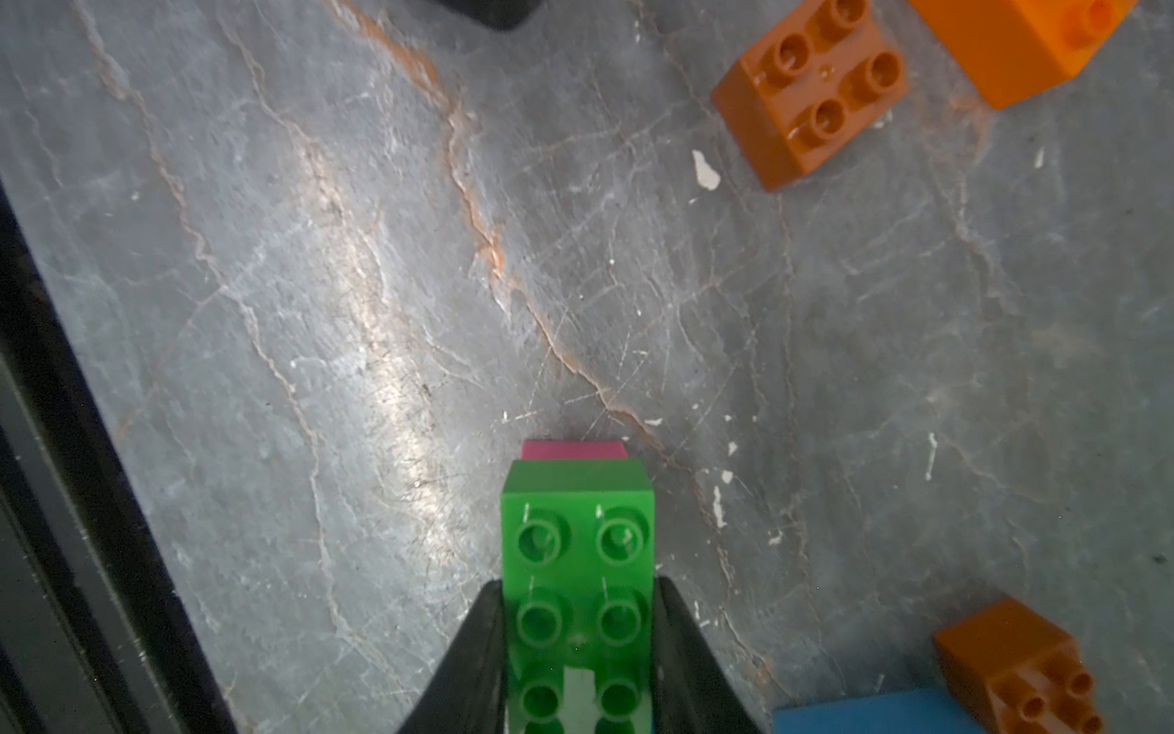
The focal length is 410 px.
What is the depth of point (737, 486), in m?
0.135
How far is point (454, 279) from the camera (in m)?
0.120
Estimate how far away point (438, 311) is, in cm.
12.1
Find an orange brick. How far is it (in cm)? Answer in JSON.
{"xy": [817, 80], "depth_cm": 10.0}
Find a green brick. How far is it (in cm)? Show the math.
Pixel: (576, 508)
Edge pixels: (503, 596), (651, 596)
Size in the image = 651 - 503 = 148 px
Real size: about 3.0 cm
Distance = focal length * real size / size in the image = 410 * 3.0 / 148 = 8.3 cm
